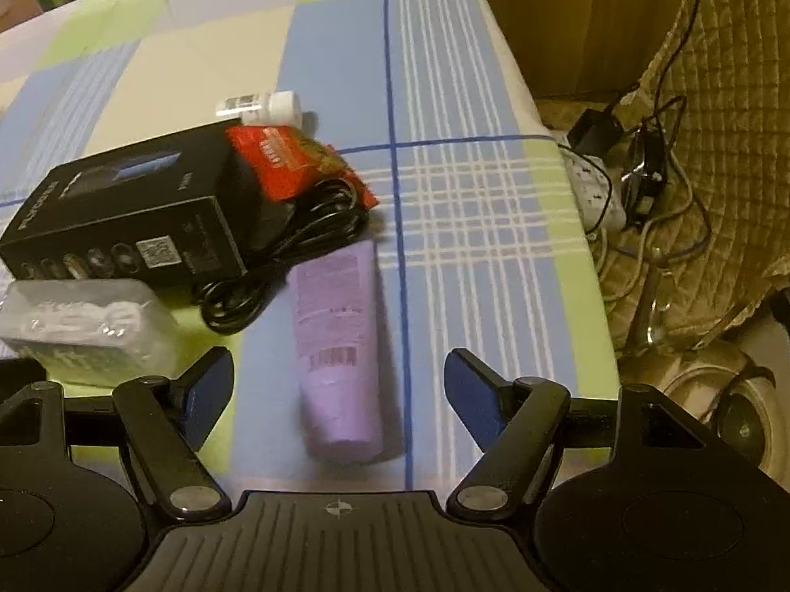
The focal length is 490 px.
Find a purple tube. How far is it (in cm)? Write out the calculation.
Location: (340, 343)
Endpoints: (296, 358), (379, 349)
Span in pixels = √((379 - 296)² + (358 - 349)²) = 83 px
Physical span ≈ 3.3 cm
Distance from the camera = focal length × physical span / span in pixels = 490 × 3.3 / 83 = 19.5 cm
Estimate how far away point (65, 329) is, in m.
0.19
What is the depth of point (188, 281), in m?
0.22
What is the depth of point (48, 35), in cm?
46.0
